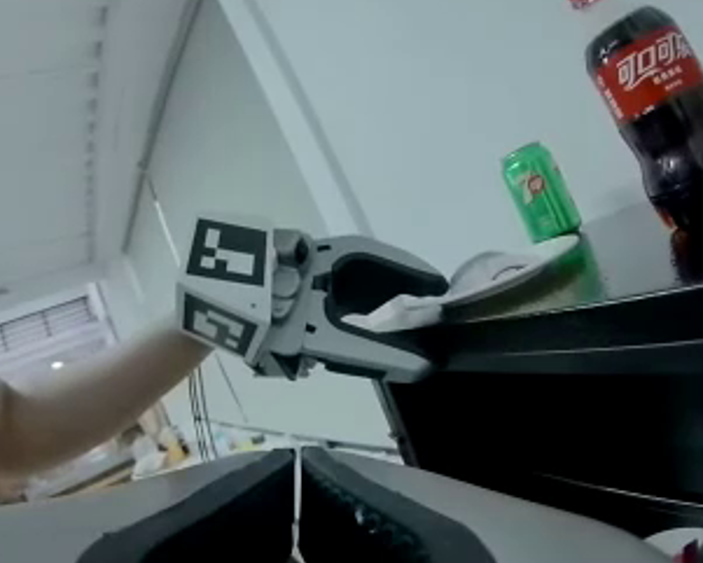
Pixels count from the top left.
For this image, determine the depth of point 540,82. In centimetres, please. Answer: 47.0
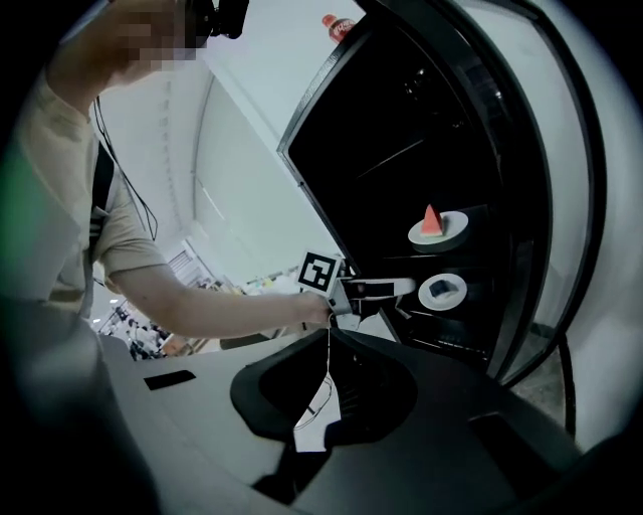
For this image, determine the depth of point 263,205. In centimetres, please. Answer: 137.8
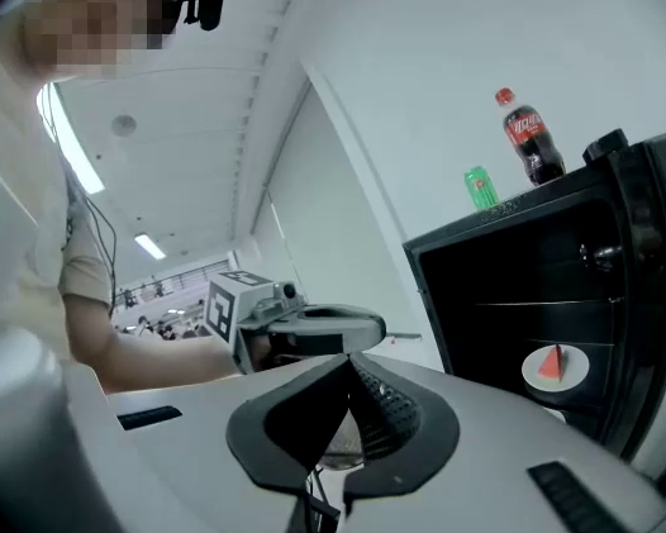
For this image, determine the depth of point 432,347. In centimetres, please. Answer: 83.2
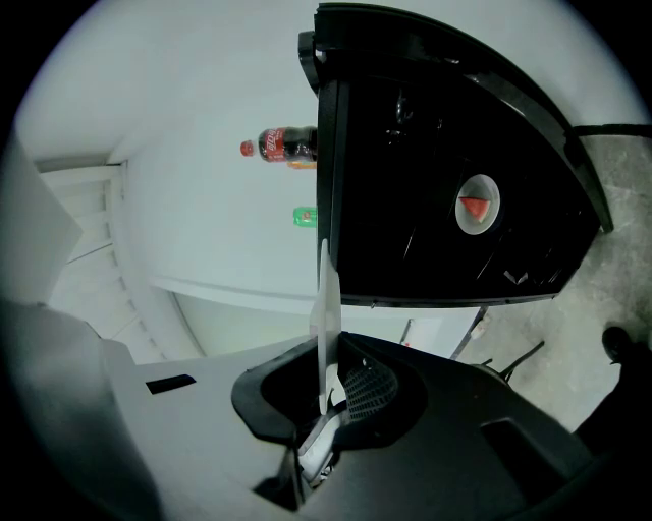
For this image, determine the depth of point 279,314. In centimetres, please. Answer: 101.0
